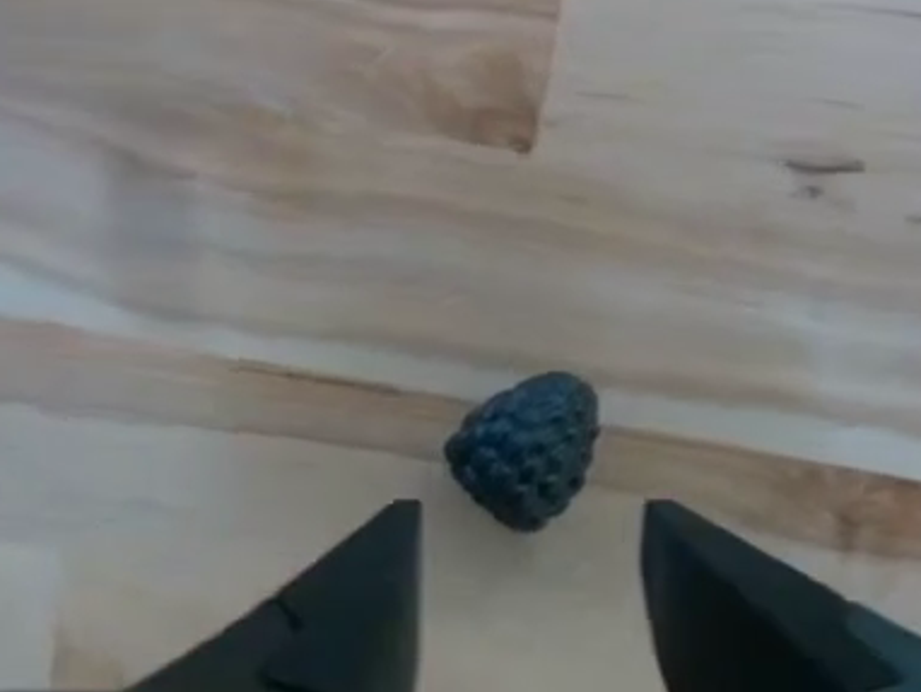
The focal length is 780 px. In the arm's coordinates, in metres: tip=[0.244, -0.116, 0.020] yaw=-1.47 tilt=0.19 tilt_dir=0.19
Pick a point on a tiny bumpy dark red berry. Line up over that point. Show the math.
Tiny bumpy dark red berry: at (524, 449)
Spot straight below the gripper: (542, 507)
Offset right in the picture ≈ -0.002 m
Offset up in the picture ≈ 0.009 m
Picture right, in the arm's axes = (cos(yaw), sin(yaw)) = (cos(-1.47), sin(-1.47)) = (0.101, -0.995)
Picture up, in the arm's axes = (-sin(yaw), cos(yaw)) = (0.995, 0.101)
Move = offset right × picture right + offset up × picture up = -0.002 × (0.101, -0.995) + 0.009 × (0.995, 0.101) = (0.009, 0.003) m
New position = tip + move = (0.244, -0.116) + (0.009, 0.003) = (0.253, -0.113) m
Distance to move = √(0.009² + 0.003²) = 0.009 m
Lined up before moving (within 0.02 m)? 0.009 < 0.02, so yes
